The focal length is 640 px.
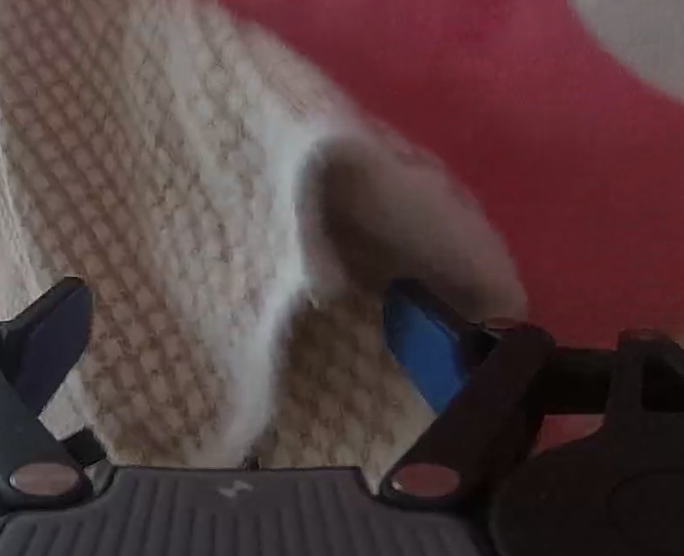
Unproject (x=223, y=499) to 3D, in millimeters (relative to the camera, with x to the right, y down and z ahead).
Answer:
(-11, 22, 60)

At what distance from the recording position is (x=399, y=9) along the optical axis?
0.180 meters

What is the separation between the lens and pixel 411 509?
63 millimetres

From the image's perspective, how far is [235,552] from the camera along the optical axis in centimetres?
5.3

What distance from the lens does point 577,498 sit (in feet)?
0.196

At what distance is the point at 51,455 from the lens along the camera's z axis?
6.4 cm

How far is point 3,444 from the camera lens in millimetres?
63

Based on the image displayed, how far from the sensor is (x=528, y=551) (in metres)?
0.053

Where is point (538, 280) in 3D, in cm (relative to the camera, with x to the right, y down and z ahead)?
(4.7, 0.2, 15.1)

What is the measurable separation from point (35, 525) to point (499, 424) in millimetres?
52

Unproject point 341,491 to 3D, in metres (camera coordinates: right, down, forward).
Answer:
(0.000, 0.022, 0.063)

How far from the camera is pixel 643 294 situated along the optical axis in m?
0.134

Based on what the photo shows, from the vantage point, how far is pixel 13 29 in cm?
18.8
